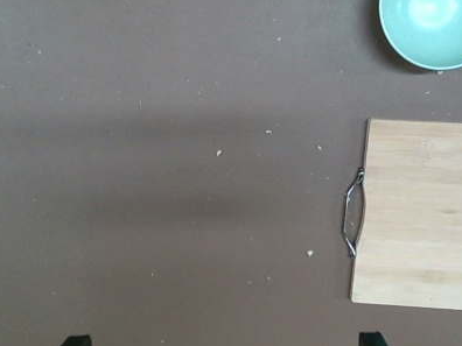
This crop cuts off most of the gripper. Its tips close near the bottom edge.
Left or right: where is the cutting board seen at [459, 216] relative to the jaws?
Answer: right
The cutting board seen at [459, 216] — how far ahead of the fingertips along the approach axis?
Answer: ~36.9 cm
